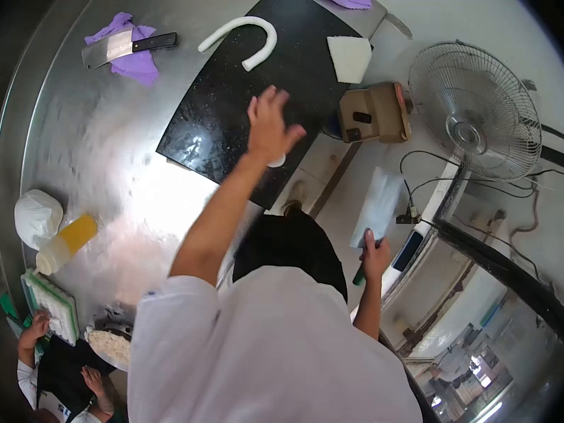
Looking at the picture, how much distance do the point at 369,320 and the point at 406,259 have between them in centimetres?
40.5

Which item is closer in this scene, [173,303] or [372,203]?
[173,303]

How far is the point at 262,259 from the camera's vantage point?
0.587 meters

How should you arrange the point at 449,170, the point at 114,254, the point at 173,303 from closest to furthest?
the point at 173,303
the point at 114,254
the point at 449,170

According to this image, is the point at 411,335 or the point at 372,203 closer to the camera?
the point at 372,203

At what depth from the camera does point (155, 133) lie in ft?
1.374

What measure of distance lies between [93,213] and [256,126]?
1.637 ft

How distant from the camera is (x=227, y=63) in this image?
385 mm

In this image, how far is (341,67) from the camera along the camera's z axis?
17.05 inches

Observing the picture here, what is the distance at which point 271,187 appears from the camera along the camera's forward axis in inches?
19.66

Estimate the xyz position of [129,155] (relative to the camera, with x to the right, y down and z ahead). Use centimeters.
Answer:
(-36.4, -14.2, 41.7)

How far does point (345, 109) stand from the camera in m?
1.042

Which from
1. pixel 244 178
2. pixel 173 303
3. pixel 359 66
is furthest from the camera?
pixel 359 66

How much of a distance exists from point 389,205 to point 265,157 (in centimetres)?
30.6

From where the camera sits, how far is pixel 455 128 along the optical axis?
45.2 centimetres

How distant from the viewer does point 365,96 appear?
98.2 cm

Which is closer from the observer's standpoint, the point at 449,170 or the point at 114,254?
the point at 114,254

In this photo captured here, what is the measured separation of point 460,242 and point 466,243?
2.6cm

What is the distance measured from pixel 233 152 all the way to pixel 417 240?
0.722 m

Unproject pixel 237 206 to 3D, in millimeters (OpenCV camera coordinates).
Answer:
(-76, -9, 365)

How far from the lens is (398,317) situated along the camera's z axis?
81.6 cm

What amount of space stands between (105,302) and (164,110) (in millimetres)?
689

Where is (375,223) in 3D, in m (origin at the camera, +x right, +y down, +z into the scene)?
(0.227, 0.028, 0.489)
